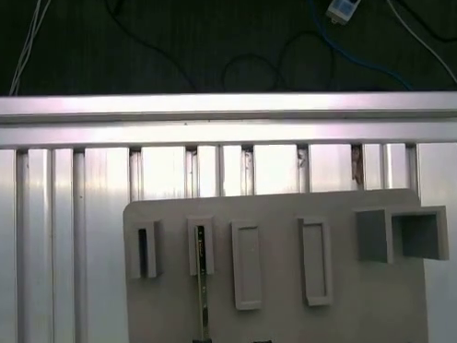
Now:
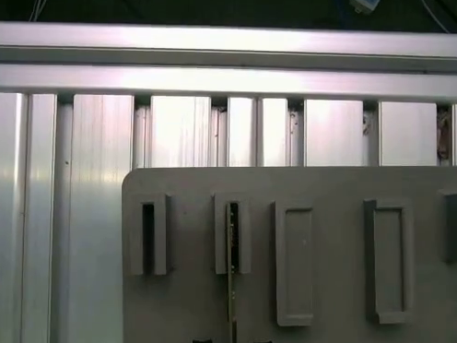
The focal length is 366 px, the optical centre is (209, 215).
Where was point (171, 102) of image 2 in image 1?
[156, 151]
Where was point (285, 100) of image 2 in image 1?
[239, 146]
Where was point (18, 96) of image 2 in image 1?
[44, 151]
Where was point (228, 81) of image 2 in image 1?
[198, 134]
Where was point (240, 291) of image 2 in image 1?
[210, 286]
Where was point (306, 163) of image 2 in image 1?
[255, 191]
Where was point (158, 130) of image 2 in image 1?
[148, 171]
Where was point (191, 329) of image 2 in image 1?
[176, 315]
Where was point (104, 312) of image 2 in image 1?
[113, 305]
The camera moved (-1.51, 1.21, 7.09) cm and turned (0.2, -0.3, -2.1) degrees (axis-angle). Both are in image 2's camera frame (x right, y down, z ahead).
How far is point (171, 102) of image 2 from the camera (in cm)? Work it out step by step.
Same point in image 1: (156, 151)
Lens distortion: small
Corrected for the turn = (156, 151) rotated by (-0.2, 0.3, 2.1) degrees = (160, 151)
Disparity in y = 151 - 102 = 49 px
Pixels from centre = 151 - 215 = -64 px
Depth = (focal length × move down - pixels from centre × move ahead) / disparity = (366 × 1.21 - (-64) × 7.09) / 49 = (442.86 - (-453.76)) / 49 = 896.62 / 49 = 18.3 cm
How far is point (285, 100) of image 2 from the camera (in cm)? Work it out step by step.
Same point in image 1: (239, 146)
Lens distortion: small
Corrected for the turn = (239, 146) rotated by (-0.2, 0.3, 2.1) degrees = (243, 148)
Disparity in y = 148 - 100 = 48 px
Pixels from centre = 148 - 215 = -67 px
Depth = (focal length × move down - pixels from centre × move ahead) / disparity = (366 × 1.21 - (-67) × 7.09) / 48 = (442.86 - (-475.03)) / 48 = 917.89 / 48 = 19.1 cm
